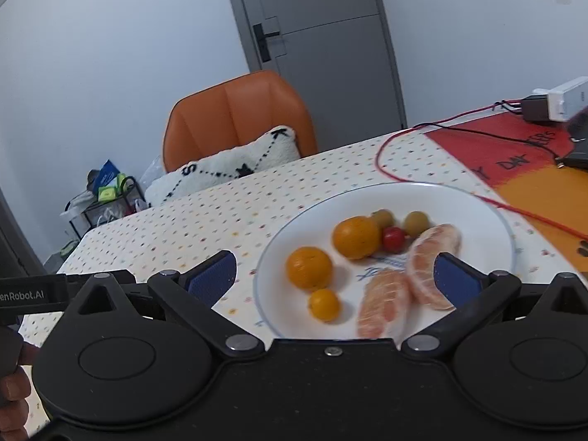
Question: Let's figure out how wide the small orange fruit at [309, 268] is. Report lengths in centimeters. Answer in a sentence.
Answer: The breadth of the small orange fruit at [309, 268] is about 3.8 cm.

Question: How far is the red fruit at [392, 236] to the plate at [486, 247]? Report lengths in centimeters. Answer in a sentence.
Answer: Between the red fruit at [392, 236] and the plate at [486, 247], the distance is 8.4 cm.

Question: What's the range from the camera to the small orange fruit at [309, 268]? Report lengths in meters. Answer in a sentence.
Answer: From the lens, the small orange fruit at [309, 268] is about 0.239 m away.

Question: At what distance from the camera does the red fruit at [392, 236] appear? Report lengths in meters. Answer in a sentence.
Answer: From the viewpoint of this photo, the red fruit at [392, 236] is 0.267 m away.

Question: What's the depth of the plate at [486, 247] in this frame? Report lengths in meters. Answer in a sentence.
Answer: From where the picture was taken, the plate at [486, 247] is about 0.219 m away.

